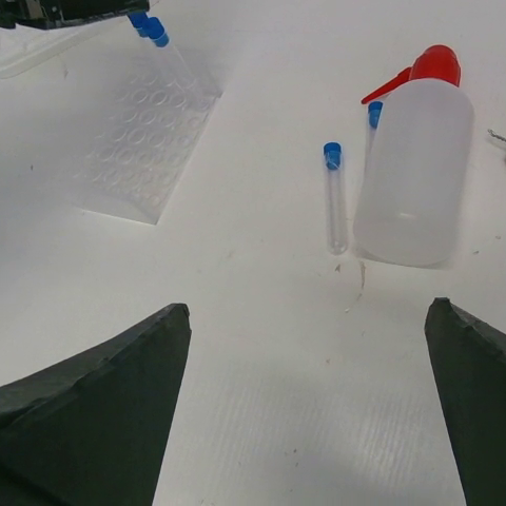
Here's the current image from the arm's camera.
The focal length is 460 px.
Would the robot find the white squeeze bottle too wide for its fingers, which open to 0.1 metres? Format: JSON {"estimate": false}
answer left or right: which way must the blue cap seen at (331, 148) move to be horizontally centred in the image? Format: JSON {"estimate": "left"}
Look at the white squeeze bottle: is the blue cap seen at (331, 148) to its left or its right in the photo? Format: JSON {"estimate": "left"}
